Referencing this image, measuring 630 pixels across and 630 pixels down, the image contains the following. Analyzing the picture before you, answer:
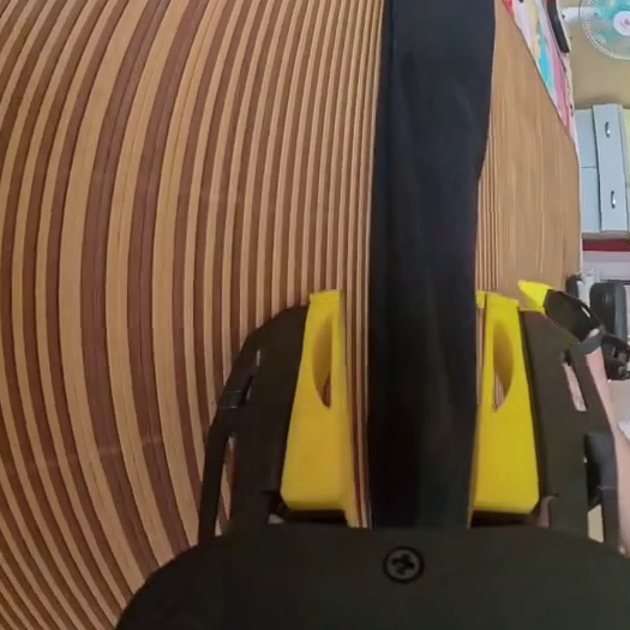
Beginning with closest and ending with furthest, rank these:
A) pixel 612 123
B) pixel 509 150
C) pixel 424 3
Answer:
pixel 424 3 < pixel 509 150 < pixel 612 123

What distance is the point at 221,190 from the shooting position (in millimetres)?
131

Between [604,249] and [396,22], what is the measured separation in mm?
2246

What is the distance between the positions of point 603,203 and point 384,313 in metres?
2.029

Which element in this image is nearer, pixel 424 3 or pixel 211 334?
pixel 211 334

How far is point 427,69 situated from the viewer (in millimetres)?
198

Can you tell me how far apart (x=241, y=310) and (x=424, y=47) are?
226 millimetres

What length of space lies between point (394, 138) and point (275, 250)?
4.49 inches

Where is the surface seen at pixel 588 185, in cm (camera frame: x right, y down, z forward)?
(151.6, -76.1, 139.7)

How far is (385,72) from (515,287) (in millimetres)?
312

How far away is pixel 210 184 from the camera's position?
128mm

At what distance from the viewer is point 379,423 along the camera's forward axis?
205 millimetres

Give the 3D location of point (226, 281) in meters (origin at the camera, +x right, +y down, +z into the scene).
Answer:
(-0.036, -0.013, 0.138)

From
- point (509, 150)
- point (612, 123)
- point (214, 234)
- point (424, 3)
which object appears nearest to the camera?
point (214, 234)

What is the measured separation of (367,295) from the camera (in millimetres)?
197

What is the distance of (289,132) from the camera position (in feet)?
0.484

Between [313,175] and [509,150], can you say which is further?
[509,150]

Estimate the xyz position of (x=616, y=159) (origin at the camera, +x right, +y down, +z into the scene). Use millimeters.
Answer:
(1651, -918, 1258)

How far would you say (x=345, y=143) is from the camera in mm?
172

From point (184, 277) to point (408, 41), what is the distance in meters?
0.219

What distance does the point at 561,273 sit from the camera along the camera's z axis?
619 millimetres

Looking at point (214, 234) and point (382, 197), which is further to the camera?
point (382, 197)

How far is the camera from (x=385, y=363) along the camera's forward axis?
20.3cm
